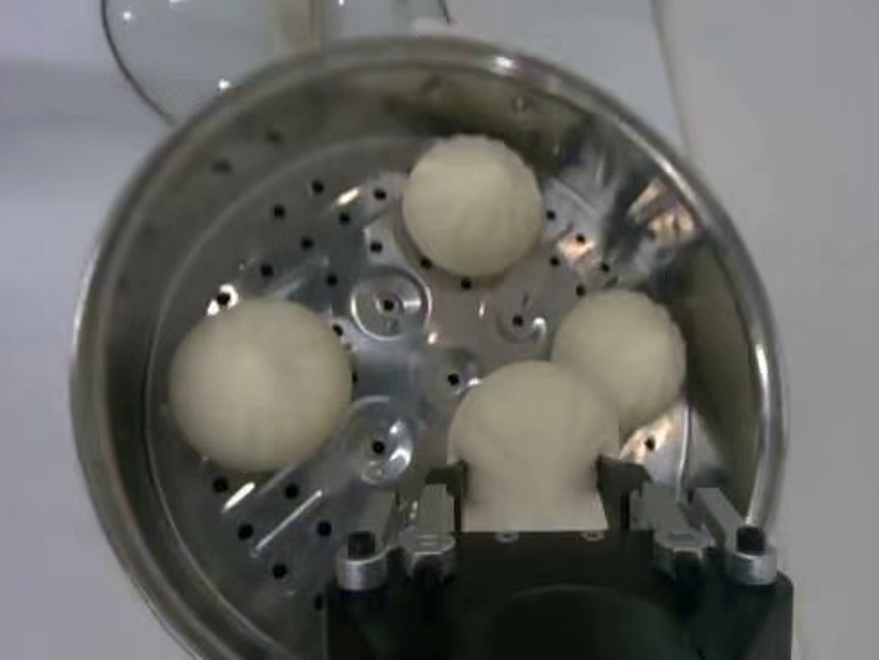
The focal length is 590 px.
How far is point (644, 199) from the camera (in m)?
0.322
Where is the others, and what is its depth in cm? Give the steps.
Pixel: (261, 381)
Edge pixels: (180, 426), (343, 345)
Size in the image = sqrt((343 - 180)**2 + (426 - 345)**2) = 182 px
Physical size ~ 7.1 cm
Depth = focal length * physical size / size in the image = 590 * 7.1 / 182 = 23.0 cm
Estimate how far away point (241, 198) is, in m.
0.288
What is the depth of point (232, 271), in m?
0.286
